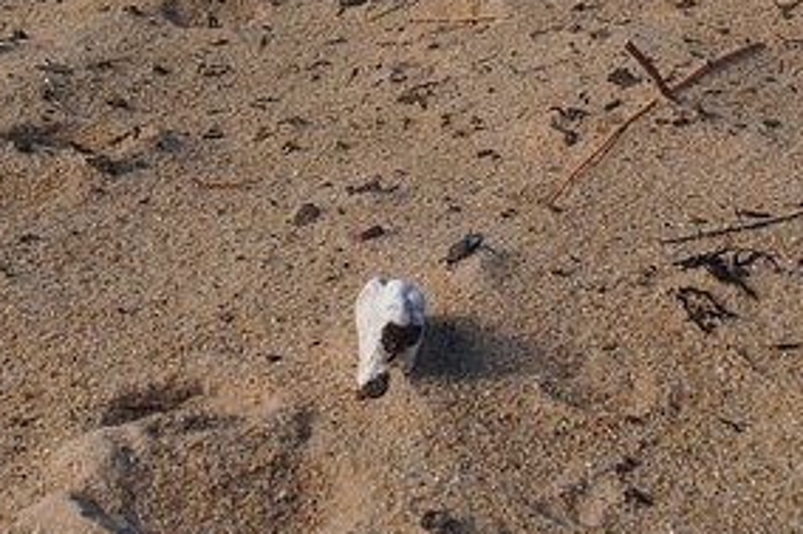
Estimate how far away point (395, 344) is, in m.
1.607
